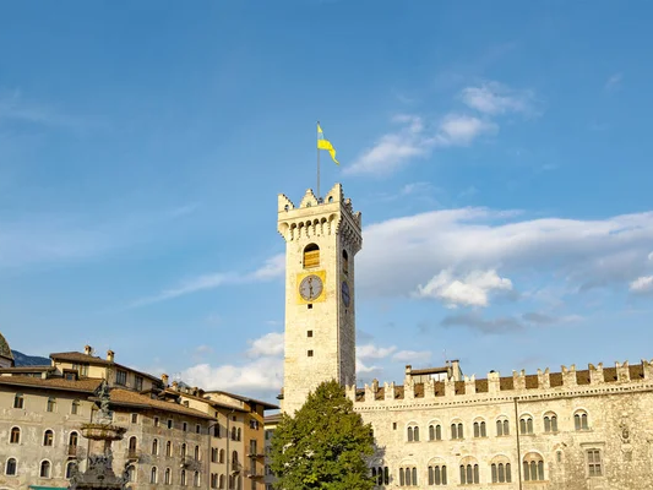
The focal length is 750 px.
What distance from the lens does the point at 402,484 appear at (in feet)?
195

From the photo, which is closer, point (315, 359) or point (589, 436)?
point (589, 436)

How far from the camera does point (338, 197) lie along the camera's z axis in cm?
7120

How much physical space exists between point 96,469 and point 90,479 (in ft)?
1.67

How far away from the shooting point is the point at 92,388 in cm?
5737

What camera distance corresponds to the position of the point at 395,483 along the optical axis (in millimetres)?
59676

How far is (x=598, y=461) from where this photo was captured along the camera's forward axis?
53.6 meters

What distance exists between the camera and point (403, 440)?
2385 inches

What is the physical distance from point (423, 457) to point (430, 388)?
17.8ft

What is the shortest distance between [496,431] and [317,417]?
14.4 metres

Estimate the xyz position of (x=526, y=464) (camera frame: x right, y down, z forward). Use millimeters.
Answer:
(14790, 16292, 55822)

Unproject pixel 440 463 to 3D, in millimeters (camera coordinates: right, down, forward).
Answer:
(8878, 17047, 58675)

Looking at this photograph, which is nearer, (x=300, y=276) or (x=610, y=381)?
(x=610, y=381)

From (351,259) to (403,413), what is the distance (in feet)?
59.2

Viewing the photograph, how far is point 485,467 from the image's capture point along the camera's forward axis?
57.0 meters

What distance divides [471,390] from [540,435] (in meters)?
6.29

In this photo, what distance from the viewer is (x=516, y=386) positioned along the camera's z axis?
57.8m

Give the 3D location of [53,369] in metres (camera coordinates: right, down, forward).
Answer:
(-22.36, 10.18, 61.33)

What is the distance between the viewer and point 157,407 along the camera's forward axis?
58477 millimetres

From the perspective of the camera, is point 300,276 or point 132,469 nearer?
point 132,469

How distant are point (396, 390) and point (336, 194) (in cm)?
1966
